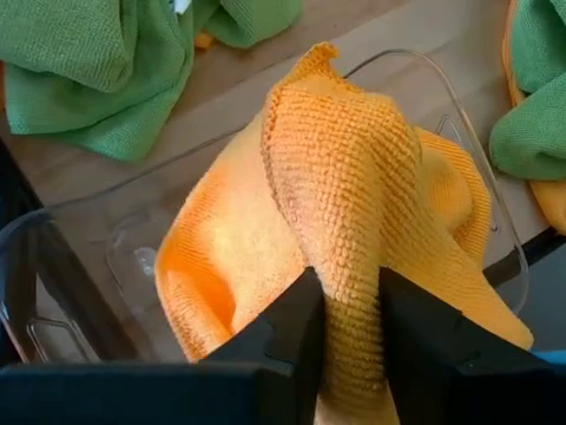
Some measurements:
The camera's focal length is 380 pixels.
Pixel 47,204 lies at a distance from the orange microfiber towel at 323,178 of about 0.277 m.
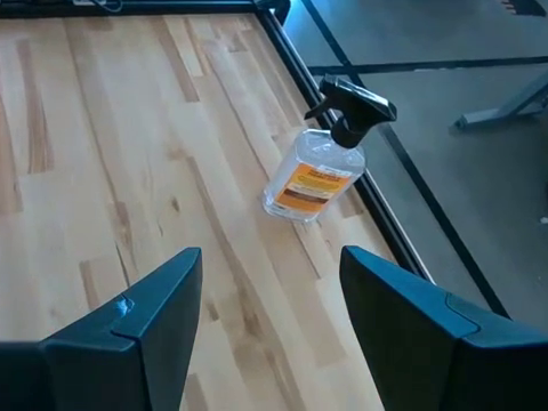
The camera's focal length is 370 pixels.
Pixel 424,224 lies at a distance from pixel 117,51 of about 1.576 m.
